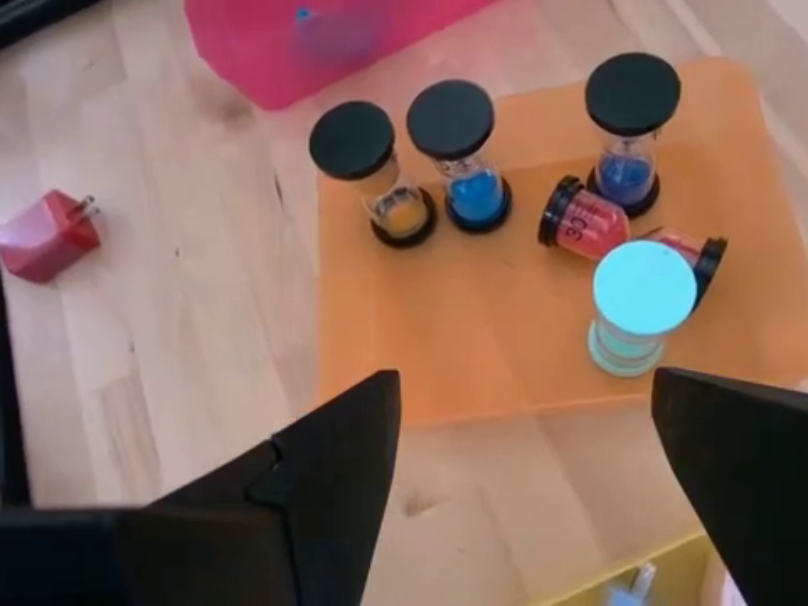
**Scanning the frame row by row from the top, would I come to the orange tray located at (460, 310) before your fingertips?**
yes

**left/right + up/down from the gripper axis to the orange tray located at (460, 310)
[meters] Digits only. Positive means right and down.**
[-0.025, 0.076]

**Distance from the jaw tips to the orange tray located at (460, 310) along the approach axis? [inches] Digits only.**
9.2

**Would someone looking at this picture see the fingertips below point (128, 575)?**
no

